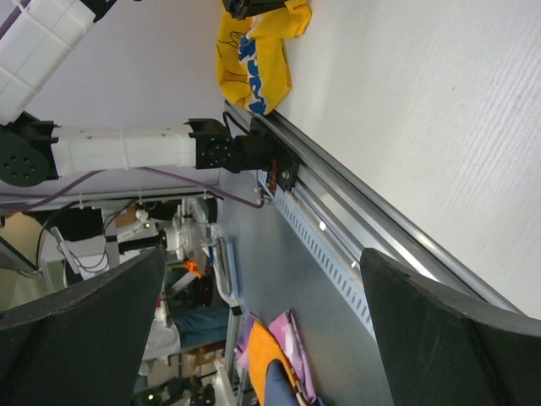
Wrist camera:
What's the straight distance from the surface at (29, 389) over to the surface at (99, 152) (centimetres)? about 43.8 cm
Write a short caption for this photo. Robot workspace seen from a wrist camera
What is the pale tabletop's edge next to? The pale tabletop's edge is next to a long metal rail.
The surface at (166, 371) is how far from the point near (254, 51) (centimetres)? about 376.1 cm
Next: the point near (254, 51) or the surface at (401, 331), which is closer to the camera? the surface at (401, 331)
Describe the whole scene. The view is tilted and looks past two dark gripper fingers at a pale tabletop with a metal rail along its edge. White and black robot arm segments reach in from the left, and a yellow cloth with blue markings is near the top. Beyond the table edge are more equipment, cables and colorful fabric in the background.
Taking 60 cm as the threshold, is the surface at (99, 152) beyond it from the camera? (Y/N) N
